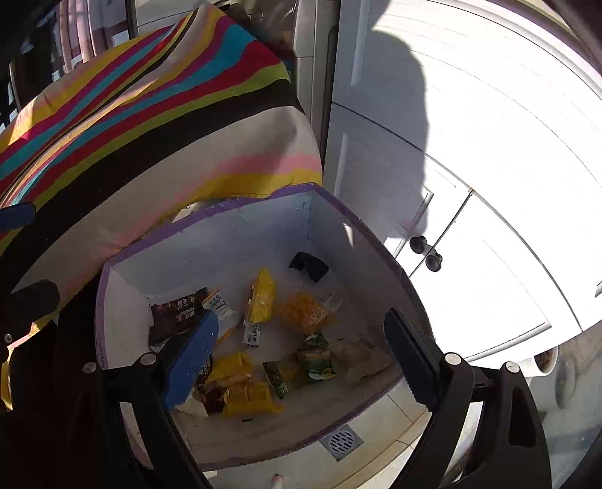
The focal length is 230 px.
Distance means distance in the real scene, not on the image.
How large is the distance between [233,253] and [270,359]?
156mm

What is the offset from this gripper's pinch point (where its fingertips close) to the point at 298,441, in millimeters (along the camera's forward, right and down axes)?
(4, -4, 112)

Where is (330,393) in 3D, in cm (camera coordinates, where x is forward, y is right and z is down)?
(23.6, 3.4, 17.1)

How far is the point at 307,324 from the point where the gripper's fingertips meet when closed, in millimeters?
140

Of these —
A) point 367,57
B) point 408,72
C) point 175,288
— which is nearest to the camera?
point 408,72

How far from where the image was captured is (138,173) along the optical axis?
0.159m

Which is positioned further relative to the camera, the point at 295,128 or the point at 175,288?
the point at 175,288

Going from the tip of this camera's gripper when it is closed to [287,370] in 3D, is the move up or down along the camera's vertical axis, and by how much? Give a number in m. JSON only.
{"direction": "down", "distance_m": 0.102}

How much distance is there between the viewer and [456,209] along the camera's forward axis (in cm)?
24.6

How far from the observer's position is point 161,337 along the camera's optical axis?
0.250 m

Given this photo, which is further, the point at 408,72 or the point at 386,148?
the point at 386,148

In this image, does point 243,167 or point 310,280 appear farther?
point 310,280

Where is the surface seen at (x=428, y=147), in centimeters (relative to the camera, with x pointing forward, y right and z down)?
(23.9, 15.8, -12.8)

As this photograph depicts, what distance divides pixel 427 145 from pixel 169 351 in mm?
315

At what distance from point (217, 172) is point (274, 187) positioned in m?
0.068

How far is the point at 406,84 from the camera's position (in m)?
0.211

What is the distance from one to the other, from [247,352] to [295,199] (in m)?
0.202

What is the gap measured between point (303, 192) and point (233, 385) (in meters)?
0.246

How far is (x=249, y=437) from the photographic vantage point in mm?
194

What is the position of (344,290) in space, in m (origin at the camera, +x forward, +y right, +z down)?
(0.314, 0.058, 0.057)

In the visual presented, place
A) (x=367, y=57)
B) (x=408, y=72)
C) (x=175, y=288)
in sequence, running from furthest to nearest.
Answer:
(x=175, y=288) → (x=367, y=57) → (x=408, y=72)

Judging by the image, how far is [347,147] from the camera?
1.189 ft

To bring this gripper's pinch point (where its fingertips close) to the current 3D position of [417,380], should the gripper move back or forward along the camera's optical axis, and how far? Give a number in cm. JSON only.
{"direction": "back", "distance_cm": 6.0}

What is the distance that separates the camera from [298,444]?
5.07 inches

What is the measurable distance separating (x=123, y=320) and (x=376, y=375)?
313mm

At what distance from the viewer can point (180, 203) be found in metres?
0.237

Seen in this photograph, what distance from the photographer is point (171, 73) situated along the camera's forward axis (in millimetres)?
276
